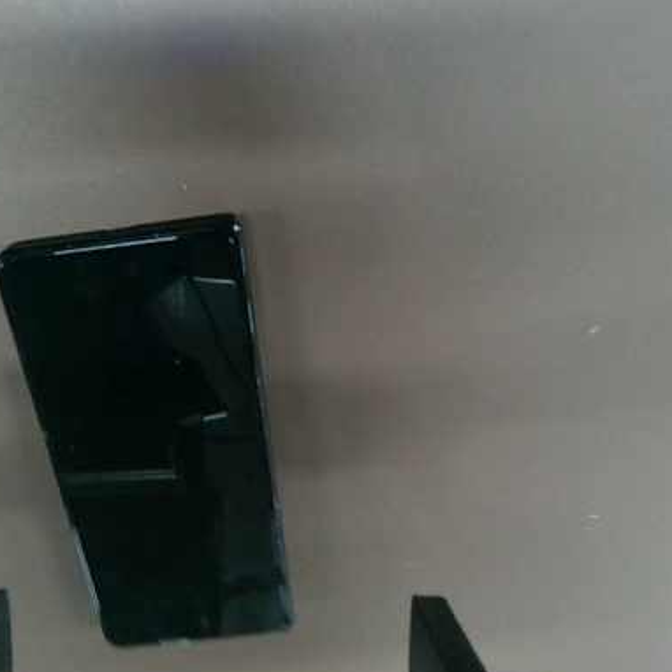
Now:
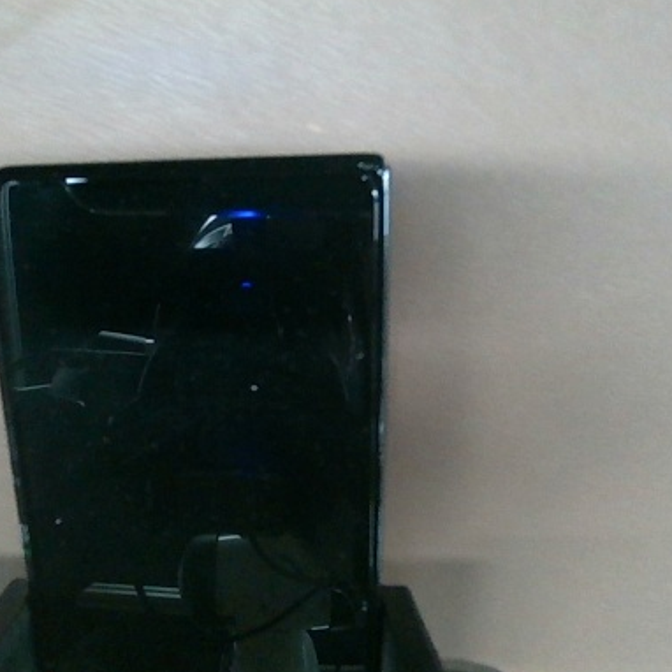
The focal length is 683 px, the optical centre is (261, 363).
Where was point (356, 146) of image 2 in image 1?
[215, 207]
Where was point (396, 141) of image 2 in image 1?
[242, 193]
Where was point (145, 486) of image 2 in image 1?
[110, 421]
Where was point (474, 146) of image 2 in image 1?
[292, 191]
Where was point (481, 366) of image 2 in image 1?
[316, 325]
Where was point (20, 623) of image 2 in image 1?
on the gripper
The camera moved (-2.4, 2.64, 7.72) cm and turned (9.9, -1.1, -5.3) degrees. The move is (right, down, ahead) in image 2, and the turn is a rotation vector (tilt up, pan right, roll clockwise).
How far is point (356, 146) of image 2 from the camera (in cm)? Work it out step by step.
Same point in image 1: (215, 207)
Lens distortion: small
Without the rotation = (215, 207) rotated by (-9.9, 1.1, 5.3) degrees = (238, 325)
Parallax in y = 325 - 146 = 179 px
Pixels from centre = 325 - 363 = -38 px
Depth = (focal length × move down - pixels from centre × move ahead) / parallax = (683 × 2.64 - (-38) × 7.72) / 179 = (1803.12 - (-293.36)) / 179 = 2096.48 / 179 = 11.7 cm
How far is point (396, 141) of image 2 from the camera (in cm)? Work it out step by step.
Same point in image 1: (242, 193)
Lens distortion: small
Without the rotation = (242, 193) rotated by (-9.9, 1.1, 5.3) degrees = (265, 314)
Parallax in y = 314 - 141 = 173 px
Pixels from centre = 314 - 363 = -49 px
Depth = (focal length × move down - pixels from centre × move ahead) / parallax = (683 × 2.64 - (-49) × 7.72) / 173 = (1803.12 - (-378.28)) / 173 = 2181.4 / 173 = 12.6 cm
